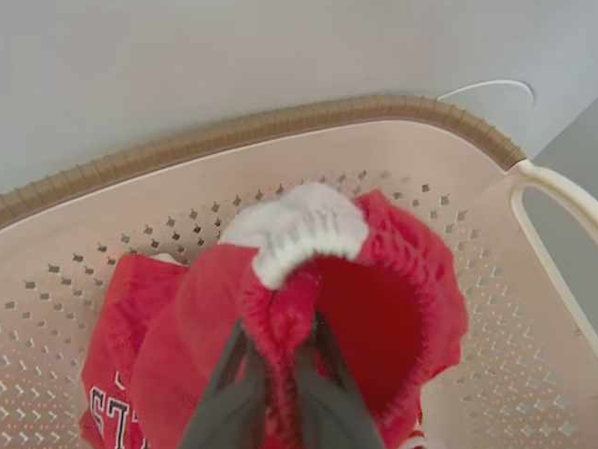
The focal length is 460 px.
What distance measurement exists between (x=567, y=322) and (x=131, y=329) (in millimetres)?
196

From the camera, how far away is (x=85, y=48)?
150mm

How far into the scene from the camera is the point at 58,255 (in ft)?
0.696

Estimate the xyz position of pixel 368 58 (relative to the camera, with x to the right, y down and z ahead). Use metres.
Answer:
(0.031, -0.073, 0.204)

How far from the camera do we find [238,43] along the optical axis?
17.2 centimetres

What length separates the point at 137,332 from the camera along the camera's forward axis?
8.04 inches

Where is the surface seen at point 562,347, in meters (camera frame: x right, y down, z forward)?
(0.119, 0.056, 0.203)

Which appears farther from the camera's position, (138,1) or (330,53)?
(330,53)

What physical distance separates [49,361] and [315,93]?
0.621 ft

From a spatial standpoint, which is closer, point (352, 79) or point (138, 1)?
point (138, 1)

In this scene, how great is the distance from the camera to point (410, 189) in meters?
0.247

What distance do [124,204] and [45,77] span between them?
0.232 ft

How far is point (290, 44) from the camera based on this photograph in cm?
18.1

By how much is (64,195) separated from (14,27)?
79mm

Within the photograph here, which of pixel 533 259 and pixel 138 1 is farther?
pixel 533 259

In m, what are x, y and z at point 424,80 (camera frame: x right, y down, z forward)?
(0.064, -0.072, 0.233)

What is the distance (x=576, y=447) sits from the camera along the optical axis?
7.56 inches

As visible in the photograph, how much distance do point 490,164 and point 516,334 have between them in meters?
0.085

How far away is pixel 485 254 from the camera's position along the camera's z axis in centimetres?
23.1

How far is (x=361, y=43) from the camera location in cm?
19.4
